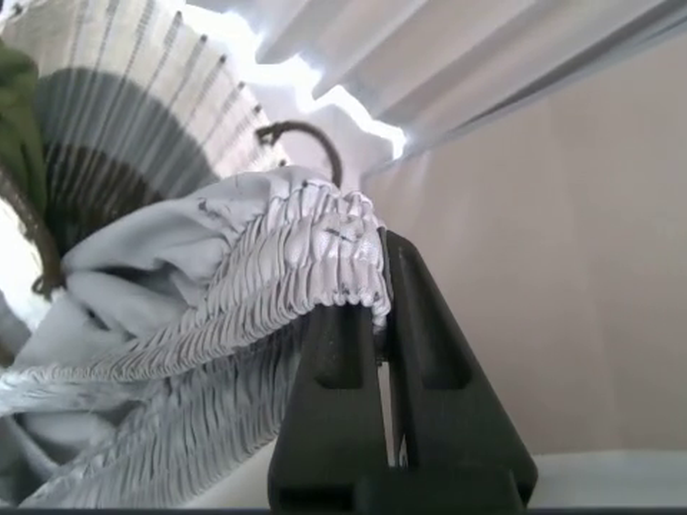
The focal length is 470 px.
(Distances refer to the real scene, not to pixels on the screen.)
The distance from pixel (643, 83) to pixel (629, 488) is 76.4 cm.
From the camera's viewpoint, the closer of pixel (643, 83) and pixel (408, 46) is pixel (643, 83).
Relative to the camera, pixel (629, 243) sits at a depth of 86.0 cm.
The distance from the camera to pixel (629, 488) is 75.0 cm.
